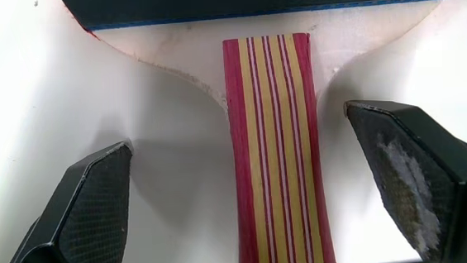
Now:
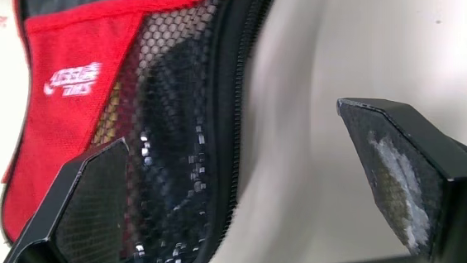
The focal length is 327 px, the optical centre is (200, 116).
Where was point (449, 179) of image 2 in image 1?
on the gripper
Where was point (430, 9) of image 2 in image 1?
out of view
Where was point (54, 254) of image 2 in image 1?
on the gripper
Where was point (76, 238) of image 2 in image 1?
on the gripper
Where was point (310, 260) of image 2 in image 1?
out of view
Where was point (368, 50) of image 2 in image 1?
out of view
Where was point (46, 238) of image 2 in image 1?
on the gripper
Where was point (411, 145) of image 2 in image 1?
on the gripper
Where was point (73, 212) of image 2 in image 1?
on the gripper
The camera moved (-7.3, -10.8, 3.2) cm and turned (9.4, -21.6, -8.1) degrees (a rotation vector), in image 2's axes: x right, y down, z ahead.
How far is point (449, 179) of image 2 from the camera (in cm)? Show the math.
In image 1: it moves with the camera, so can't triangulate
Depth ≈ 5.7 cm
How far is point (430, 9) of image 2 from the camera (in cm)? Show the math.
In image 1: out of view, so can't triangulate
Depth ≈ 12.1 cm
